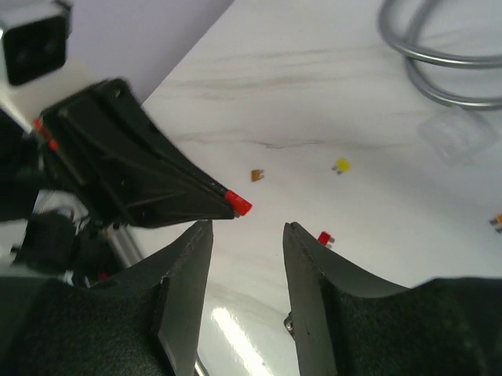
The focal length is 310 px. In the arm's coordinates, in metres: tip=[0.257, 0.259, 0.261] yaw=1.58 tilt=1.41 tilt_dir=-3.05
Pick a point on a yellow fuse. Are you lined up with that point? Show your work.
Yellow fuse: pixel (342, 166)
Going straight down, the gripper lands at: (346, 304)
Offset right in the picture ≈ 0.022 m
Offset up in the picture ≈ 0.174 m
Picture right, in the arm's axes = (cos(yaw), sin(yaw)) = (cos(1.58), sin(1.58)) = (-0.009, 1.000)
Picture up, in the arm's axes = (-sin(yaw), cos(yaw)) = (-1.000, -0.009)
Move = offset right × picture right + offset up × picture up = 0.022 × (-0.009, 1.000) + 0.174 × (-1.000, -0.009) = (-0.174, 0.020) m
New position = tip + move = (0.257, 0.259) + (-0.174, 0.020) = (0.083, 0.279) m
Length of the move = √((-0.174)² + 0.020²) = 0.175 m
Lined up (within 0.02 m)? 0.175 ≥ 0.02, so no
